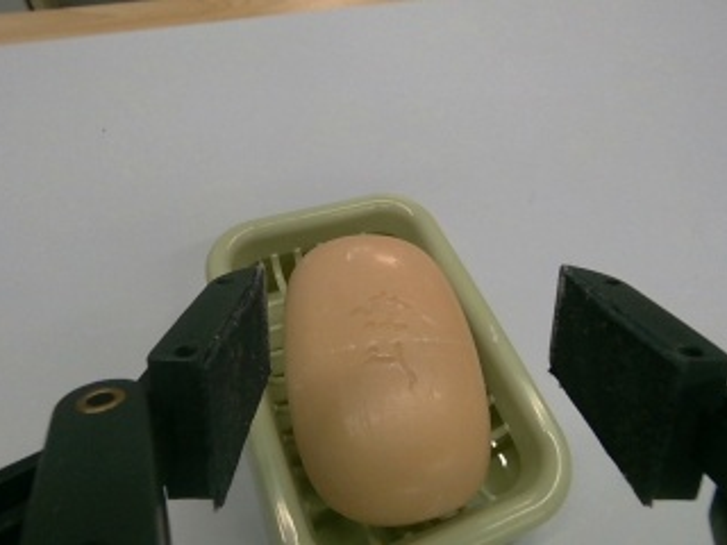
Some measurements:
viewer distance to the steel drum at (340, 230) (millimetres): no steel drum in view
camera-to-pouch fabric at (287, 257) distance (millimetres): no pouch fabric in this image
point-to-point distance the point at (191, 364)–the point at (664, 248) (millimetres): 237
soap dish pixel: (537, 437)
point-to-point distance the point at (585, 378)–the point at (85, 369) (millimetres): 162
